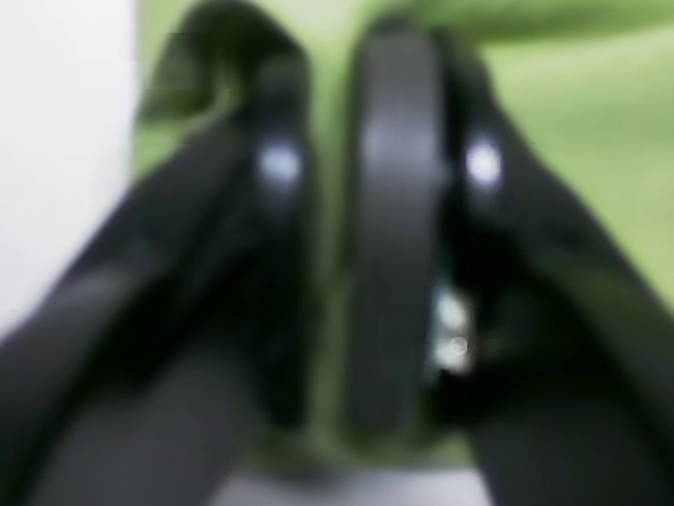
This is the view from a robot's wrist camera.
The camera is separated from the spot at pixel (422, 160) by 9.5 cm.
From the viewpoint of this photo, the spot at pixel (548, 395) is 8.6 cm away.
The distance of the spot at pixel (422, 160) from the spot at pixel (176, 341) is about 3.0 cm.
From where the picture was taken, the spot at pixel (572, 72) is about 15.5 cm away.
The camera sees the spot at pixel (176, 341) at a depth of 8.5 cm.
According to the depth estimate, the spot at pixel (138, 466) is 8.0 cm from the camera.
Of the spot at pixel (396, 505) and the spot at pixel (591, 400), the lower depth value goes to the spot at pixel (591, 400).
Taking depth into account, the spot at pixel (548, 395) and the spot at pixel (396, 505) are 11.5 cm apart.
